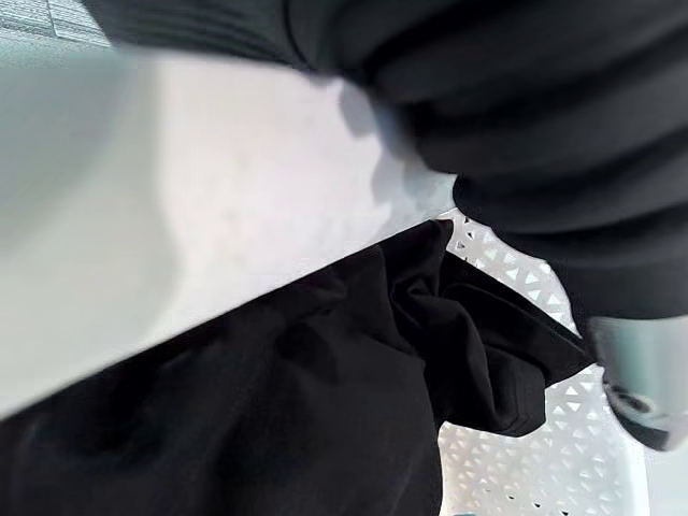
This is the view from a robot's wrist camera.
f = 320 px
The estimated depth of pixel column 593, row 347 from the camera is 8.3 cm.
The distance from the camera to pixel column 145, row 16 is 4.8 cm.
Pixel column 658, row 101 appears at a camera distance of 3.9 cm.
